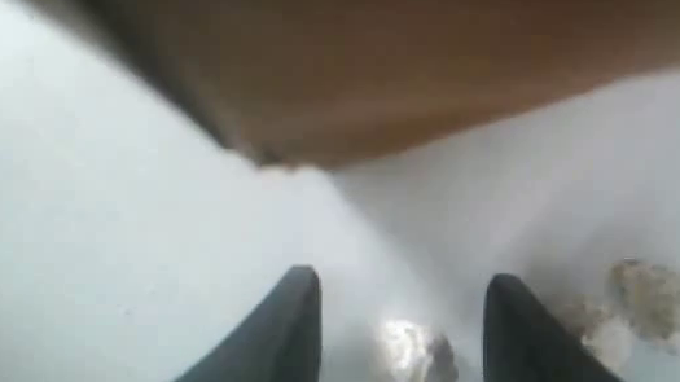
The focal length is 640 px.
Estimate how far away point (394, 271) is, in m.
0.126
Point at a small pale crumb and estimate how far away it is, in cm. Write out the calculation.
Pixel: (672, 304)
Opposite edges: (650, 340), (674, 269)
Span in pixels = sqrt((674 - 650)^2 + (340 - 269)^2) = 75 px
Physical span ≈ 1.5 cm
Distance = focal length * physical span / span in pixels = 640 * 1.5 / 75 = 12.8 cm
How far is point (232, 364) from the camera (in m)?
0.081
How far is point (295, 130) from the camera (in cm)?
13.0
